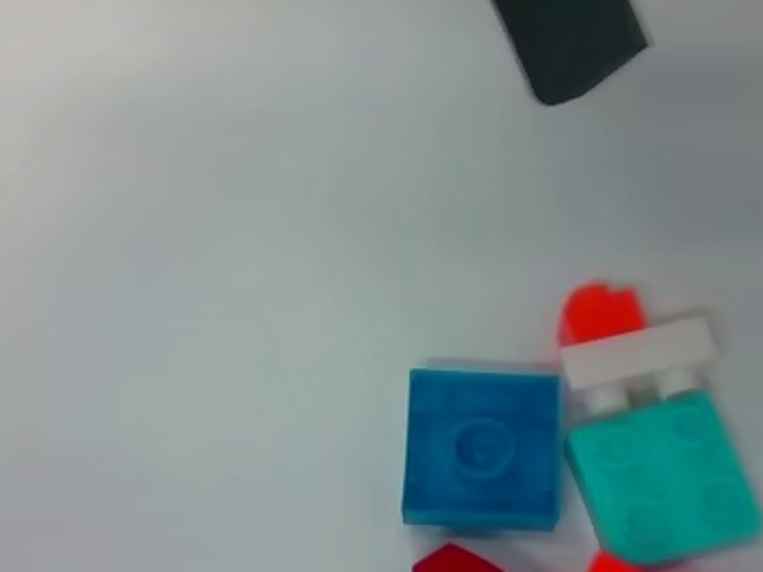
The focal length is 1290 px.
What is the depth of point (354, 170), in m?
0.304
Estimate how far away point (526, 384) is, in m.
0.270
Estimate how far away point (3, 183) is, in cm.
30.4
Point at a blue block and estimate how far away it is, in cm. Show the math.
Position in the image: (485, 431)
Endpoints: (480, 530), (487, 374)
Span in the image = sqrt((487 - 480)^2 + (530 - 374)^2) = 156 px
Actual span: about 3.3 cm
Depth = focal length * actual span / span in the image = 1290 * 3.3 / 156 = 27.3 cm
